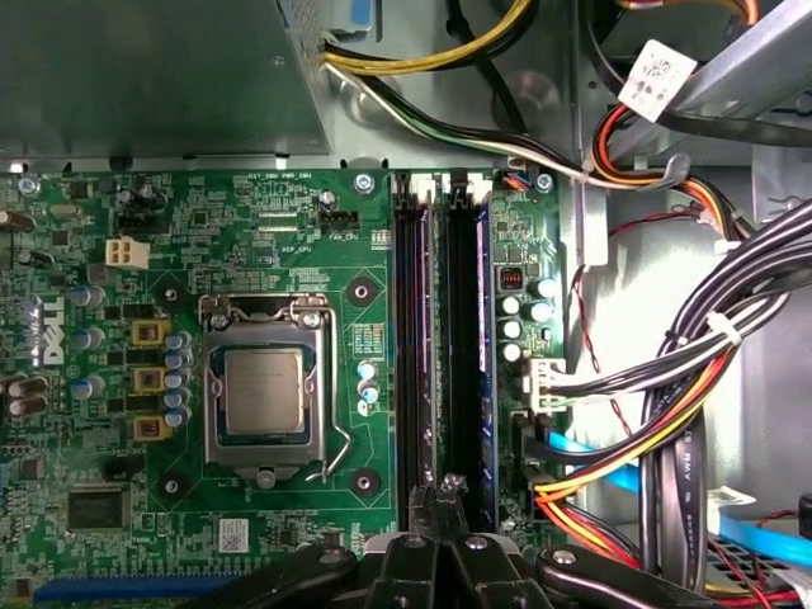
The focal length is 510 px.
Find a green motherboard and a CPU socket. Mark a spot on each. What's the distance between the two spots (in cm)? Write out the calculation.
Green motherboard: at (152, 506), depth ≈ 19.6 cm
CPU socket: at (263, 391), depth ≈ 19.3 cm
Difference in the image plane ≈ 6.4 cm
Depth difference = 19.6 − 19.3 = 0.3 cm
Total distance = √(difference in the image plane² + depth difference²) = √(6.4² + 0.3²) = 6.4 cm
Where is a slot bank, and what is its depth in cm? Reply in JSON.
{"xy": [420, 368], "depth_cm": 19.7}
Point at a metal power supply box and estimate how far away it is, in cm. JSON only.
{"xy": [152, 75], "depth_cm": 14.3}
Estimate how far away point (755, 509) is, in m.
0.221
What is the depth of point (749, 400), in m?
0.222
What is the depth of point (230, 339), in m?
0.194
